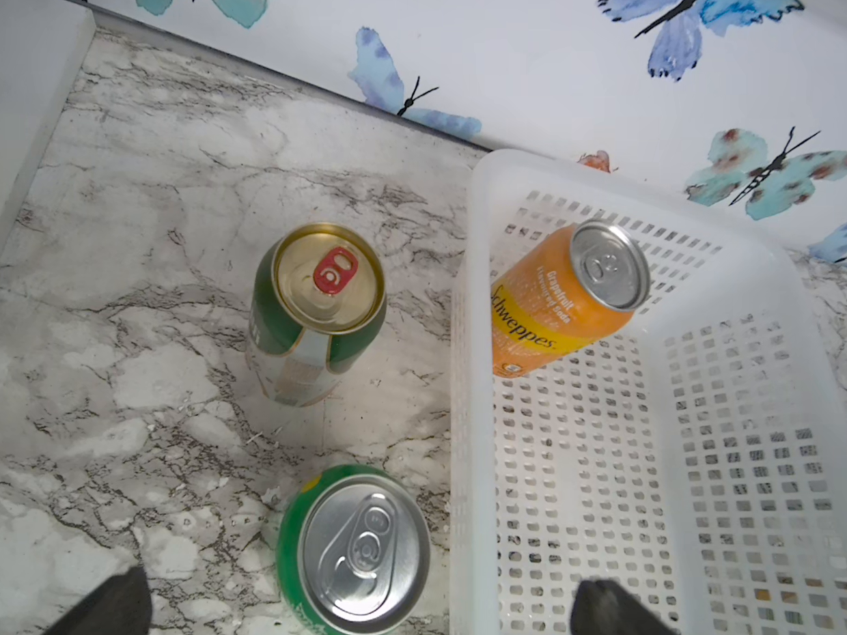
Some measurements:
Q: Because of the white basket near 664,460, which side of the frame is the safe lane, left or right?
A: left
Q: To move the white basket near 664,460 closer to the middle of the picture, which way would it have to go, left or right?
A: left
